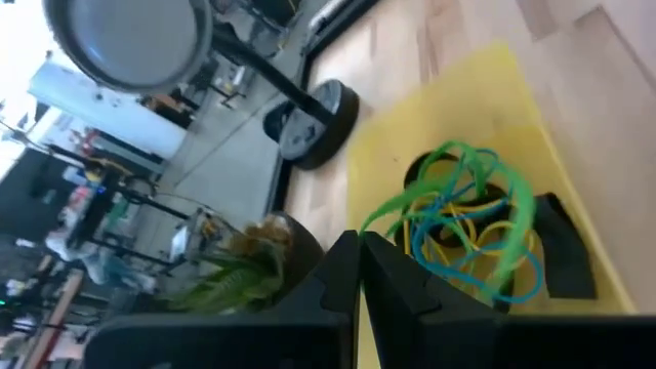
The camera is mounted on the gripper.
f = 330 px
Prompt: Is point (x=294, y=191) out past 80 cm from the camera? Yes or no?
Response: No.

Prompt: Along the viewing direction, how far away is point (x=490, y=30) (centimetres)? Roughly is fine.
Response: The depth is 30 cm.

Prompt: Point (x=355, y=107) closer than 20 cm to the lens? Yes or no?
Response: No.

